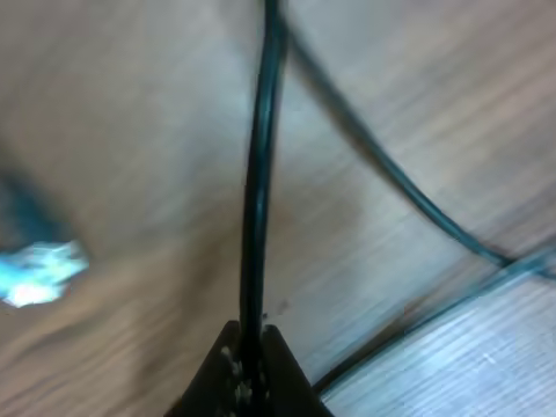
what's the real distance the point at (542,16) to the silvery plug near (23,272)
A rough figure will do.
Best guess: 22 cm.
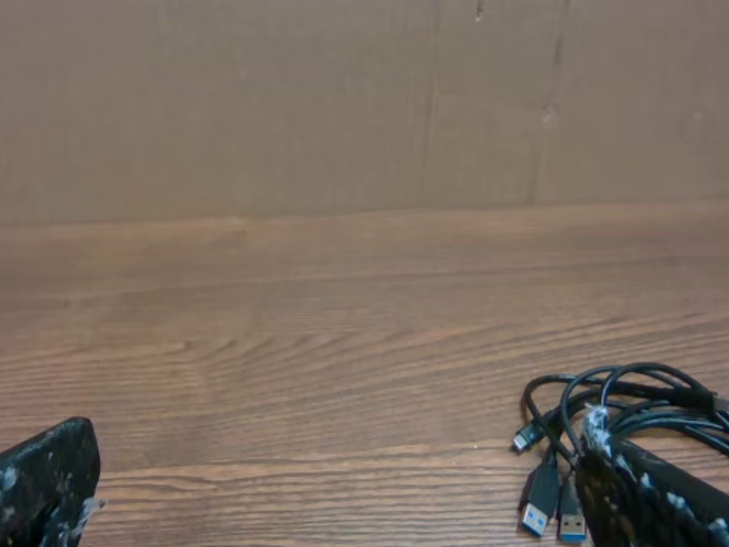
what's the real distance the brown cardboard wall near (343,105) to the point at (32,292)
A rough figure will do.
Best guess: 37 cm.
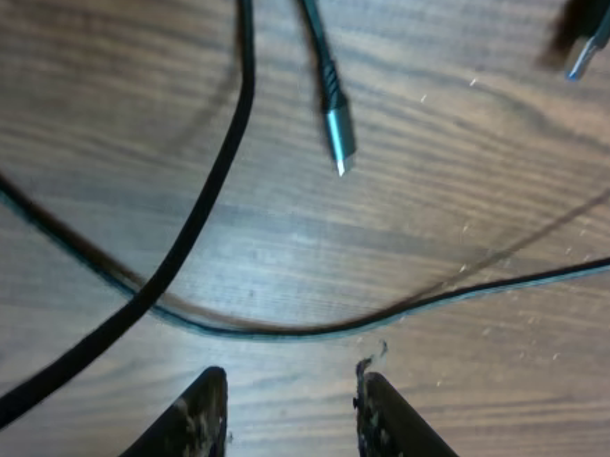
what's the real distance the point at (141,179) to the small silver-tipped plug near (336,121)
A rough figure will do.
Best guess: 8 cm.
